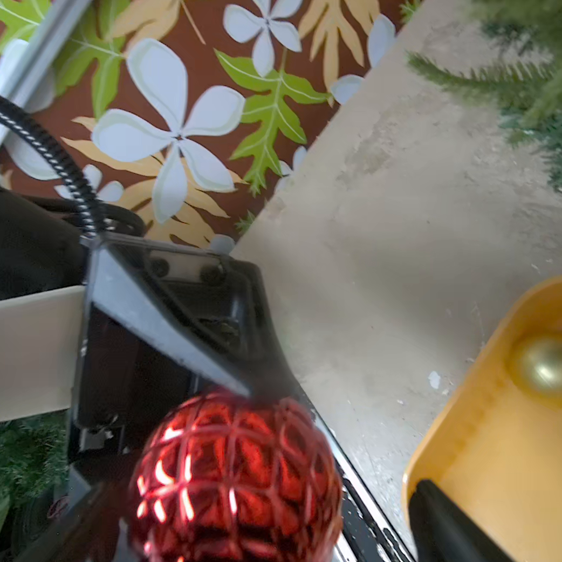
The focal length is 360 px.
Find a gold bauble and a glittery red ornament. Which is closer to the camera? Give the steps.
Gold bauble: pixel (553, 371), depth ~ 28.1 cm
Glittery red ornament: pixel (237, 490), depth ~ 7.8 cm
Depths: 7.8 < 28.1
Answer: glittery red ornament
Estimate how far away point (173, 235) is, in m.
0.720
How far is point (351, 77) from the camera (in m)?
0.729
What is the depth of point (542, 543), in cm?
28.3
